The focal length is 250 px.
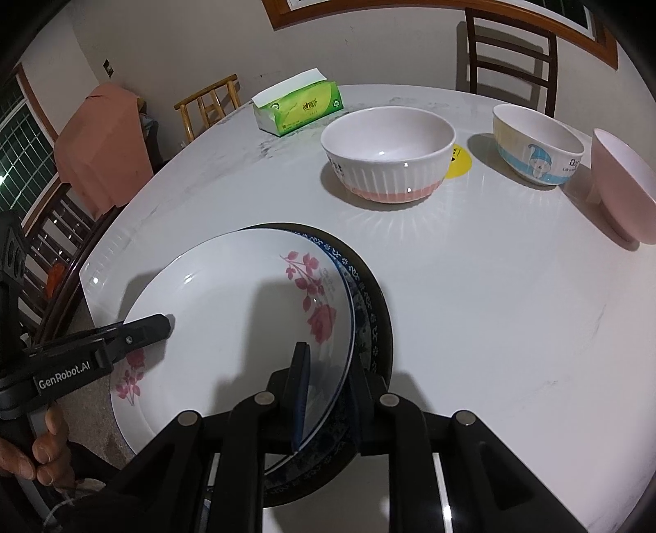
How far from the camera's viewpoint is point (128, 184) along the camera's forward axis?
1476 mm

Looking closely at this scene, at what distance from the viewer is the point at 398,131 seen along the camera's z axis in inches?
8.36

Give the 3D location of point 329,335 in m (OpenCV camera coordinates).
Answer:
(0.003, 0.027, 0.132)

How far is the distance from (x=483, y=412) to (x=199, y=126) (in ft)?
6.473

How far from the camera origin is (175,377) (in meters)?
0.148

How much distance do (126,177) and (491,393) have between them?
7.670ft

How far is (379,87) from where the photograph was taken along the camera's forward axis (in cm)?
41.9

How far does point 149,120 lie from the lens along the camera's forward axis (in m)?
1.426

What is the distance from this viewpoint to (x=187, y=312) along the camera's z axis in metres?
0.176

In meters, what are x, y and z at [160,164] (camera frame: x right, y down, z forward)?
(-1.718, -1.255, 2.023)

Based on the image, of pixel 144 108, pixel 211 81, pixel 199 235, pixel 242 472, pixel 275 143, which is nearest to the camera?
pixel 242 472

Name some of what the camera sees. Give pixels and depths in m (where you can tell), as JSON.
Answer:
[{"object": "pink bowl", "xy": [627, 193]}, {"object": "orange cloth", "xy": [107, 148]}, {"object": "blue-patterned plate", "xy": [371, 304], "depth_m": 0.137}, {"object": "yellow-and-blue bowl", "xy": [537, 144]}, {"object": "white rose plate", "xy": [230, 312], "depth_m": 0.173}]

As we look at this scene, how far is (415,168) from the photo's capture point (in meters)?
0.151

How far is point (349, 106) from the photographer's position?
375mm

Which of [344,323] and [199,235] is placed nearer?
[344,323]

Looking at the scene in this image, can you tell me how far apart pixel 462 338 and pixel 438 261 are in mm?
60

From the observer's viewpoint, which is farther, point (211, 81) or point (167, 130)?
point (167, 130)

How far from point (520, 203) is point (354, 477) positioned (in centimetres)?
26.0
